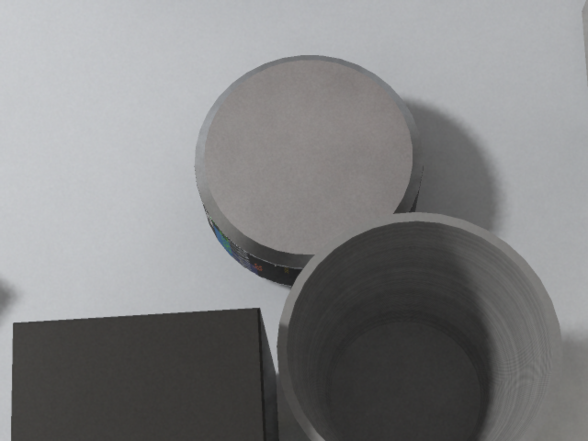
How far from the camera would you say the can at pixel column 303, row 160 is in inches? About 17.9 in.
At what distance from the camera does the point at column 397, row 353 appear in inches? About 18.2 in.
Depth reading at the cup at pixel column 419, row 336 in inches? About 18.2 in.
What is the depth value of the point at column 342, row 410 in inches? About 17.9 in.
How far away does the point at column 115, row 210 sit from the point where this was shot in inches? About 19.2 in.
Distance from the can at pixel column 303, row 160 to the cup at pixel column 419, row 336 in inches? About 3.1 in.
Give me the range from the camera to the point at column 0, row 152. [inches] About 19.6 in.
As seen in the photo, which lies farther from the camera: the point at column 101, row 337 or the point at column 379, row 360? The point at column 379, row 360.
